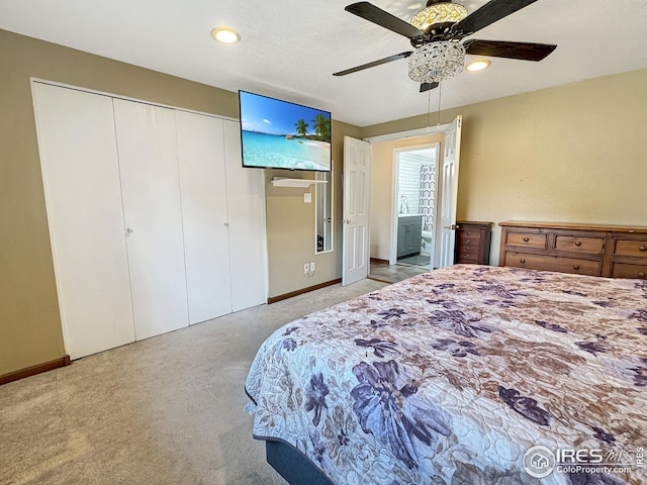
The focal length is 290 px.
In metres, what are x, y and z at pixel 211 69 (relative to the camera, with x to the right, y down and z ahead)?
(-0.97, -1.50, 2.48)

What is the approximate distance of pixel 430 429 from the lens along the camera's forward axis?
72cm

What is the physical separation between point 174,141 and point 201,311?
5.58ft

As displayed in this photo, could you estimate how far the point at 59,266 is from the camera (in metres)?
2.20

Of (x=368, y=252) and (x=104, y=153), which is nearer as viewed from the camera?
(x=104, y=153)

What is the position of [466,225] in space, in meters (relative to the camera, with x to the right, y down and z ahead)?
(1.68, -0.20, 3.38)

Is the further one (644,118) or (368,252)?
(368,252)

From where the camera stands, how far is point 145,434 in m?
1.55

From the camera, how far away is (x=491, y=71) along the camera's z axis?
2.52 m

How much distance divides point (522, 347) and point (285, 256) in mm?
2899

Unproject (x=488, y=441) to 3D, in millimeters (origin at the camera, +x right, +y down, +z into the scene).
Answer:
(376, 452, 653)

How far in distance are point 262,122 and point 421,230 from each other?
4.68 m

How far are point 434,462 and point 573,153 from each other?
11.1ft

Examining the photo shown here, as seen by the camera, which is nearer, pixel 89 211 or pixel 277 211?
pixel 89 211

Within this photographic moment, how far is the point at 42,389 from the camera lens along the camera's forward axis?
1.94 m

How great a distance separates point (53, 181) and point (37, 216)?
0.28 meters

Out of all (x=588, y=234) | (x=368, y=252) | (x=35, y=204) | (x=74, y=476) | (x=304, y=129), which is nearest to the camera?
(x=74, y=476)

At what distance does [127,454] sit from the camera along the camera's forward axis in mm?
1436

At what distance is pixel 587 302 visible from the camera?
1.45m

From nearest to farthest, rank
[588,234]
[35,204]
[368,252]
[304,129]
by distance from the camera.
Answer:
[35,204], [588,234], [304,129], [368,252]

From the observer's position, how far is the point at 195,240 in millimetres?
2893

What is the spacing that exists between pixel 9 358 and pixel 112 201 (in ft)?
4.25

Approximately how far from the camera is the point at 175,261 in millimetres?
2777
